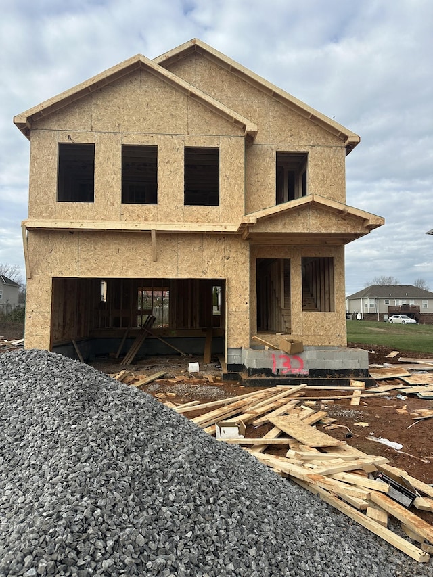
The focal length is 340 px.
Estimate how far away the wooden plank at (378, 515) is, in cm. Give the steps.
Endpoints: (366, 508), (388, 520)
Actual span ≈ 28.5 cm
Span in pixels = √((388 - 366)² + (520 - 508)²) = 25 px
Depth = focal length × actual span / span in pixels = 340 × 28.5 / 25 = 387.6 cm
